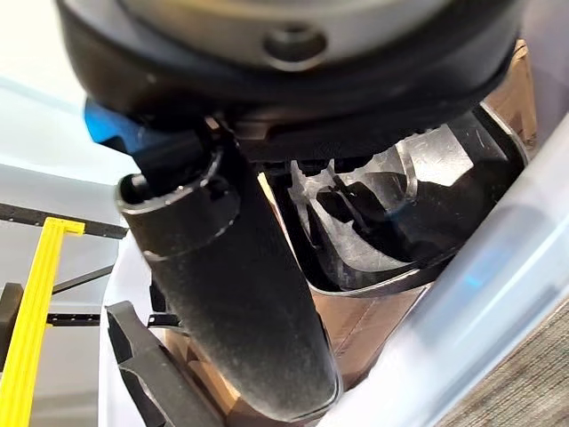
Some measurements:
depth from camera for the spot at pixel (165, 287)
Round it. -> Approximately 7 centimeters.
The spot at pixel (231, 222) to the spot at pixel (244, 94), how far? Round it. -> I'd say 3 centimeters.
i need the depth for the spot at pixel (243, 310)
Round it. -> That's 7 centimeters.
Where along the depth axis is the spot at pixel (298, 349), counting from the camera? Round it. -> The depth is 9 centimeters.
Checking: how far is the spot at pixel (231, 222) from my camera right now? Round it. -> I'd estimate 7 centimeters.
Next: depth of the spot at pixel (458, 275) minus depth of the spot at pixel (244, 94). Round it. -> 7 centimeters more distance.
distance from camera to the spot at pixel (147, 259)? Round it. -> I'd estimate 7 centimeters.
